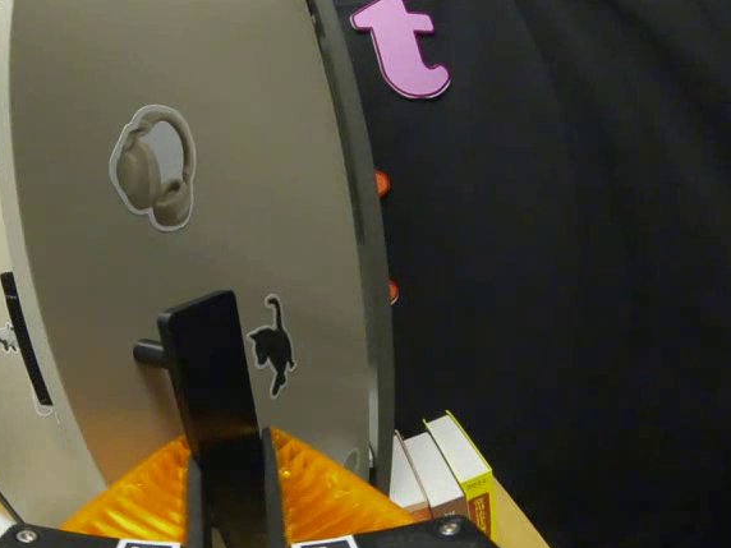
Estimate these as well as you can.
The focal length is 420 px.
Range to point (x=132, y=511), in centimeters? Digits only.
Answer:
8.1
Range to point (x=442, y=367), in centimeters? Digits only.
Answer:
68.5
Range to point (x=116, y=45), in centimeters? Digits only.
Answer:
11.4
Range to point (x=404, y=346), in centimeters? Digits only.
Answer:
66.8
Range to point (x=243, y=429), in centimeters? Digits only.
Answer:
12.7
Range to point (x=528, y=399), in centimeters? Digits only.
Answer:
73.0
